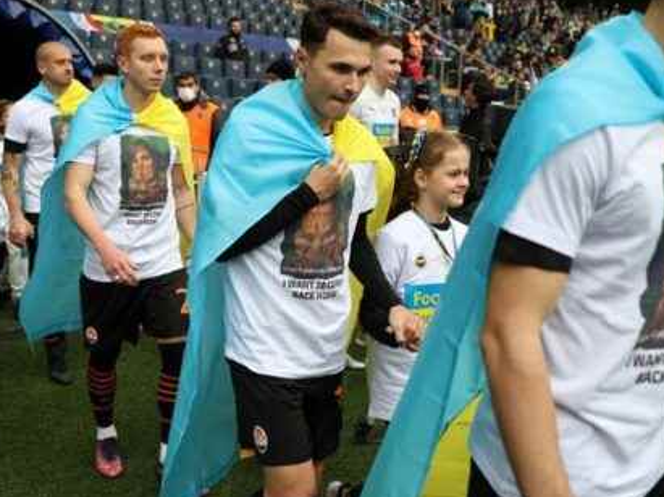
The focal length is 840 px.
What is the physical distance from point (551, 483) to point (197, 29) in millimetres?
14140

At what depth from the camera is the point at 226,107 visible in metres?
11.5

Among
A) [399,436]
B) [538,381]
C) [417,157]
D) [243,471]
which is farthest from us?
[243,471]

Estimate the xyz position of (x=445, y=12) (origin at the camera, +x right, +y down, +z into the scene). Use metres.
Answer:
(3.51, -7.33, 26.26)

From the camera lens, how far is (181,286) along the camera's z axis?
397 centimetres

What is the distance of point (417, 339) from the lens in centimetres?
245

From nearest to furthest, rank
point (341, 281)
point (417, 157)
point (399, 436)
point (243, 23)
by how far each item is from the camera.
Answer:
point (399, 436) < point (341, 281) < point (417, 157) < point (243, 23)

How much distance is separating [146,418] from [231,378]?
92.6 inches

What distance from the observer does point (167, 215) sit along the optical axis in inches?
158

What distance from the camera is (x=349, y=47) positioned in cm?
252

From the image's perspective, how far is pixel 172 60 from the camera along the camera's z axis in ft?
41.2

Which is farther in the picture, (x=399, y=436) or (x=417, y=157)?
(x=417, y=157)

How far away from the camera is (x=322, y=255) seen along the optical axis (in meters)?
2.64

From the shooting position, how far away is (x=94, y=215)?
3.88 meters

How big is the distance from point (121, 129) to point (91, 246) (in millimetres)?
548

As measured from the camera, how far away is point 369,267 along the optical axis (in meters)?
2.79

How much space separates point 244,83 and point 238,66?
0.47m

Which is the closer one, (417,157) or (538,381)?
(538,381)

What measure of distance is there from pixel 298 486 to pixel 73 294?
2.43m

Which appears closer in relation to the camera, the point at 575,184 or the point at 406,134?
the point at 575,184

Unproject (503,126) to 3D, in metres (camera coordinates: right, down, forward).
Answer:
(1.56, -1.11, 7.71)

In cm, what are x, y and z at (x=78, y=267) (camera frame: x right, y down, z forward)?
(-133, 10, 444)

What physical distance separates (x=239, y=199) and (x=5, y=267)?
5.71m
